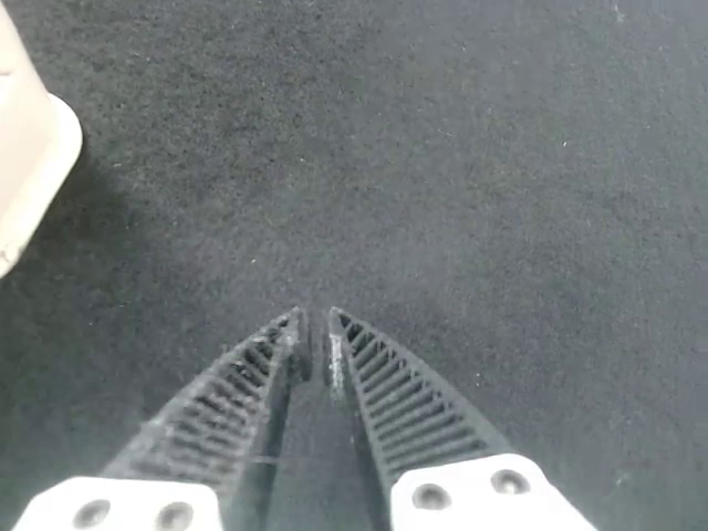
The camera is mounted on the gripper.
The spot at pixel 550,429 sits 18.0 cm from the camera.
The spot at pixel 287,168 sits 18.6 cm from the camera.
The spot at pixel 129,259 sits 16.3 cm from the camera.
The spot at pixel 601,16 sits 25.1 cm from the camera.
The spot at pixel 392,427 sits 9.3 cm from the camera.
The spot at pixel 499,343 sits 18.5 cm from the camera.
